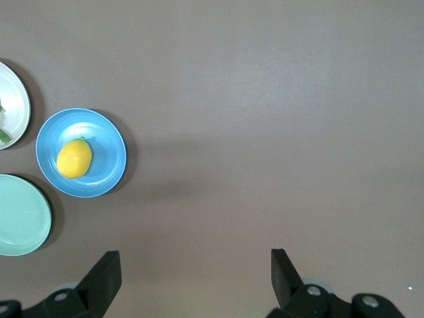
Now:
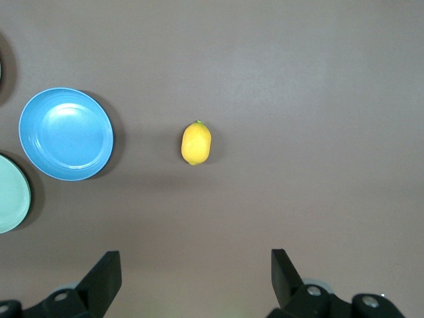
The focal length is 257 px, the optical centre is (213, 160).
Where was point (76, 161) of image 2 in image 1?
[92, 178]
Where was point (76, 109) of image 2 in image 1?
[88, 127]
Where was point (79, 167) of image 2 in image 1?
[96, 184]
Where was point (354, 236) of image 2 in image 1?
[375, 230]
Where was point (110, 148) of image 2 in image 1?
[123, 162]
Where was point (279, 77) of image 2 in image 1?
[283, 78]
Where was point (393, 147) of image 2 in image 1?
[406, 136]
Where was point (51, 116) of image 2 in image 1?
[65, 136]
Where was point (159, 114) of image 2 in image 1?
[169, 125]
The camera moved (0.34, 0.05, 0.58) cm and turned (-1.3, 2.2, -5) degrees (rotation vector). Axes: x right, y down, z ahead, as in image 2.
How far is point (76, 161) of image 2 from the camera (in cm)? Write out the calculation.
In image 1: (92, 178)
Lens distortion: small
Without the rotation = (92, 178) rotated by (1.3, -2.2, 5) degrees = (79, 161)
Shift in x = 79 − 76 = 3 px, too small to triangulate
Depth by eye ≈ 56.6 cm
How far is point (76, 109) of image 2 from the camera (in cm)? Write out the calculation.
In image 1: (88, 127)
Lens distortion: small
Without the rotation = (88, 127) rotated by (1.3, -2.2, 5) degrees = (79, 109)
Shift in x = 79 − 76 = 3 px, too small to triangulate
Depth by eye ≈ 54.6 cm
